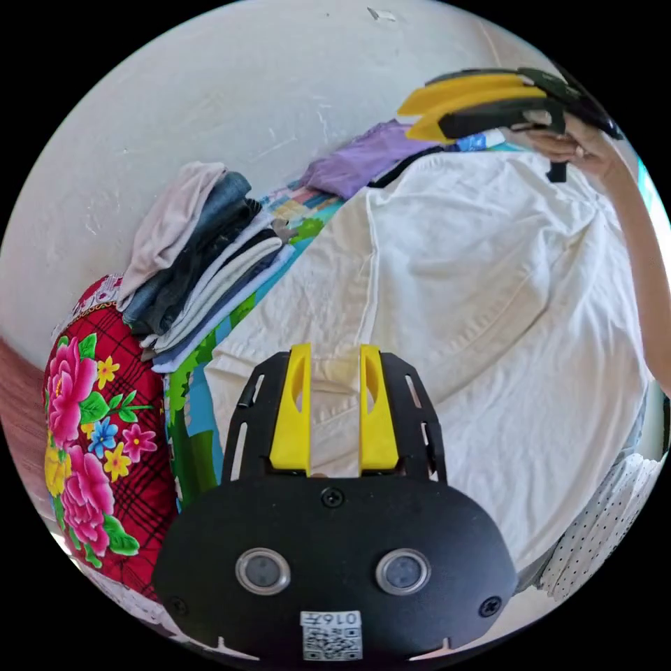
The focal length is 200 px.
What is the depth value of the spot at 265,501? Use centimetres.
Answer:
roughly 4 centimetres
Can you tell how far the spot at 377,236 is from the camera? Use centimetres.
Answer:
roughly 31 centimetres
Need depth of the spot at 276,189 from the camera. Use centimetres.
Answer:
roughly 65 centimetres
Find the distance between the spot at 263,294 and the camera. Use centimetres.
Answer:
roughly 40 centimetres
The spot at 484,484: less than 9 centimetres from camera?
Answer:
no
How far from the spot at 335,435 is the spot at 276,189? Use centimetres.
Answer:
roughly 90 centimetres
